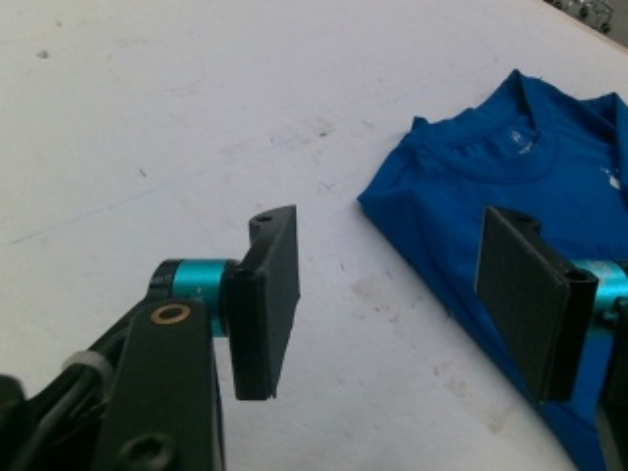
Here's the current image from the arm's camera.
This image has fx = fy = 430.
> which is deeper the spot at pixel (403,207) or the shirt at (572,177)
the shirt at (572,177)
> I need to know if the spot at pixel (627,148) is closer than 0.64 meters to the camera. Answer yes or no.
yes
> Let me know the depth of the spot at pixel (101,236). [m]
0.171 meters
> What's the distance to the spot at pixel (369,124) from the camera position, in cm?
25.4 centimeters
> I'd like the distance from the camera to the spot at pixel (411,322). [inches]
6.7 inches
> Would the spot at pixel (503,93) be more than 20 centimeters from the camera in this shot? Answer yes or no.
yes
